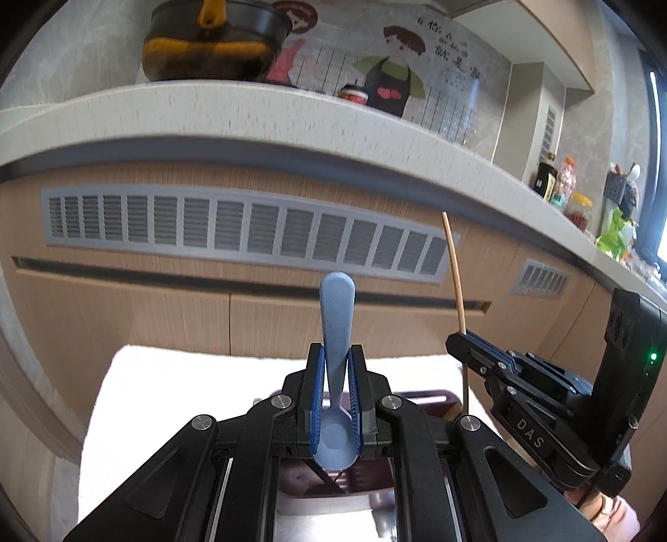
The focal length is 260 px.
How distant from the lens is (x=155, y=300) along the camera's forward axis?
275 mm

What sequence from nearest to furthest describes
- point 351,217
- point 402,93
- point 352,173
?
point 352,173
point 351,217
point 402,93

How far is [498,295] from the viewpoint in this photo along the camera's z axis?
0.413 m

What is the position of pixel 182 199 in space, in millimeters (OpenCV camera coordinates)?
(-158, -76, 230)

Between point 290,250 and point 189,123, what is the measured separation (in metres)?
0.175

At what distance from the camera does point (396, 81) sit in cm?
67.6

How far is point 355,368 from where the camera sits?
3.87 inches

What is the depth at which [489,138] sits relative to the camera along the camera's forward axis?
829 millimetres

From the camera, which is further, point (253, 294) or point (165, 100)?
point (253, 294)

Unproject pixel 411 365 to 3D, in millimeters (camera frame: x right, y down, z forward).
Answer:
(133, 158, 404)

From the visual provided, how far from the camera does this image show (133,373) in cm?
24.0

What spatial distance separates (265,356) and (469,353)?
28.4 cm

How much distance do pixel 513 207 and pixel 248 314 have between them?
395mm

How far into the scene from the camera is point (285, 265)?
29.3 cm

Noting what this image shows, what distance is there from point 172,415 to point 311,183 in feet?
0.994

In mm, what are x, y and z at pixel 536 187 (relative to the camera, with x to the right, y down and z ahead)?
(736, -316, 691)

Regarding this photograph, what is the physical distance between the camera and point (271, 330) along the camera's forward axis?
1.102 ft

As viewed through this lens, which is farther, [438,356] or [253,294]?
[438,356]

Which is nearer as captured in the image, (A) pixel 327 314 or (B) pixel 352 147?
(A) pixel 327 314

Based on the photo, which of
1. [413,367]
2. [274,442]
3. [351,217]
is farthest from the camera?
[413,367]

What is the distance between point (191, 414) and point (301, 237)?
243 mm

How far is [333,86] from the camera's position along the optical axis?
659mm

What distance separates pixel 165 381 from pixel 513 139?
125.4 cm
